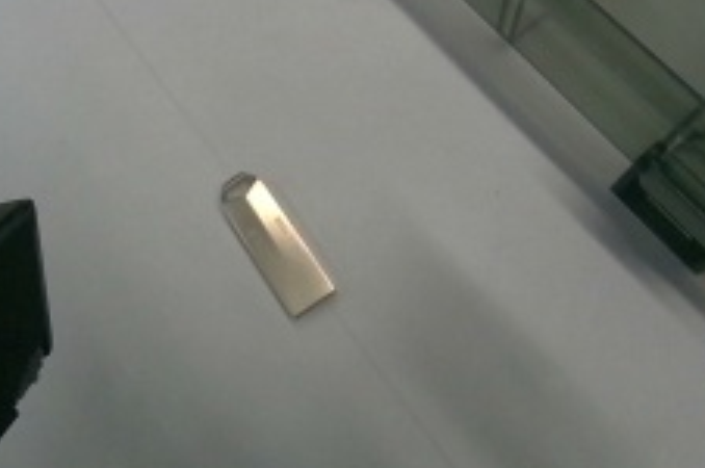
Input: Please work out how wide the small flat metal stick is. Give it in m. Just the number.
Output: 0.013
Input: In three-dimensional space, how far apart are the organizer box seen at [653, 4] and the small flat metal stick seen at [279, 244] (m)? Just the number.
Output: 0.114
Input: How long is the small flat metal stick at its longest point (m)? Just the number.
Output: 0.040
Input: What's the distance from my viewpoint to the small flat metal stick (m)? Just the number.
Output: 0.169
